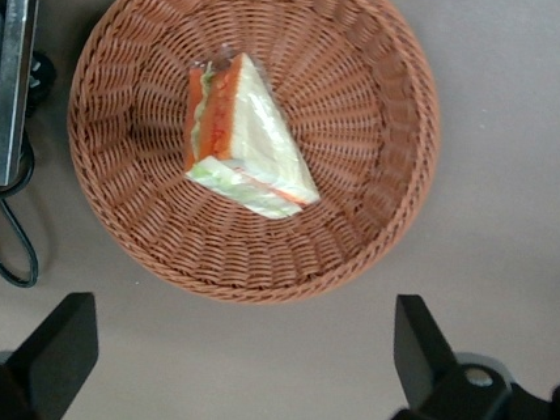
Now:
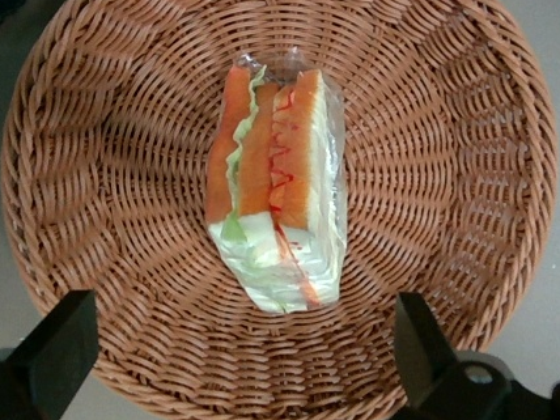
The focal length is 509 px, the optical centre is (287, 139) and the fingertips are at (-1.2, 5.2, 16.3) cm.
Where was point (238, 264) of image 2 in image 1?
[221, 191]
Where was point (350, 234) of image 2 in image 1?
[313, 151]
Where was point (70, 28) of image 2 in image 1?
[83, 85]
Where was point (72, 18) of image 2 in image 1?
[83, 79]
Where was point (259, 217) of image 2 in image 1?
[209, 160]
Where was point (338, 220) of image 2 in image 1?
[284, 145]
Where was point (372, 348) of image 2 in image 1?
[356, 224]
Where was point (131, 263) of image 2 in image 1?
[181, 215]
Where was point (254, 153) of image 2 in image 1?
[206, 123]
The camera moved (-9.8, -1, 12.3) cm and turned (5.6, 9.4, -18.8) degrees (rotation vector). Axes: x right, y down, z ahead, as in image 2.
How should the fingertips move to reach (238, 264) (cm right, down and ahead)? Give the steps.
Match in image 1: (221, 191)
Lens distortion: small
Without the rotation = (221, 191) rotated by (-5.6, -9.4, 18.8) degrees = (111, 205)
Parallax in x = 111 - 238 = -127 px
Pixels from centre = 111 - 287 = -176 px
Depth = (focal length × move right - pixels from centre × move ahead) / parallax = (509 × (-9.8) - (-176) × 12.3) / (-127) = (-4988.2 - (-2164.8)) / (-127) = -2823.4 / (-127) = 22.2 cm
Right of the camera = (x - centre x) × depth / focal length = (238 - 287) × 22.2 / 509 = -2.1 cm
Down from the camera = (y - centre y) × depth / focal length = (264 - 139) × 22.2 / 509 = 5.5 cm
From the fingertips = (right, down, depth) - fingertips = (-2.1, 5.5, 22.2) - (-1.2, 5.2, 16.3) = (-0.9, 0.3, 5.9) cm
If I closed now, would that point be between the fingertips? no
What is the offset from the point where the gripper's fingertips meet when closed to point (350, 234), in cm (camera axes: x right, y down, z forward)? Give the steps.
Match in image 1: (313, 151)
Lens distortion: small
Without the rotation = (313, 151) rotated by (-5.6, -9.4, 18.8) degrees = (217, 195)
Parallax in x = 217 - 350 = -133 px
Pixels from centre = 217 - 287 = -70 px
Depth = (focal length × move right - pixels from centre × move ahead) / parallax = (509 × (-9.8) - (-70) × 12.3) / (-133) = (-4988.2 - (-861)) / (-133) = -4127.2 / (-133) = 31.0 cm
Right of the camera = (x - centre x) × depth / focal length = (350 - 287) × 31.0 / 509 = 3.8 cm
Down from the camera = (y - centre y) × depth / focal length = (234 - 139) × 31.0 / 509 = 5.8 cm
From the fingertips = (right, down, depth) - fingertips = (3.8, 5.8, 31.0) - (-1.2, 5.2, 16.3) = (5.0, 0.6, 14.7) cm
If I closed now, would that point be between the fingertips? no
